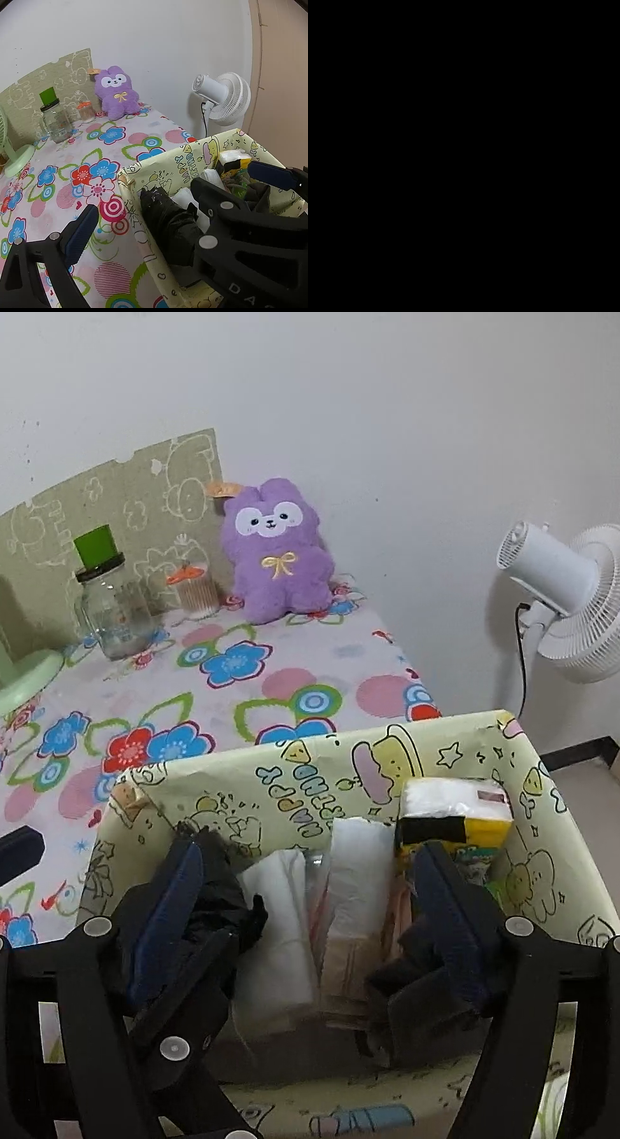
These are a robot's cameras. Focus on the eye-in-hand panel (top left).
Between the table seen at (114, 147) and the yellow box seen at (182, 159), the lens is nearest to the yellow box.
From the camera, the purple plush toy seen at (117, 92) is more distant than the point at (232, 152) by 27.0 centimeters.
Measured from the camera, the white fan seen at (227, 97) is 57.7 centimeters away.
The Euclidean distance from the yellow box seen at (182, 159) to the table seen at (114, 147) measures 22.9 centimeters.
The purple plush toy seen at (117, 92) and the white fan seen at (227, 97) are 47.9 centimeters apart.
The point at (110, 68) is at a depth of 48.1 centimeters.
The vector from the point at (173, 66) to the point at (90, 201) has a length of 66.8 centimeters.
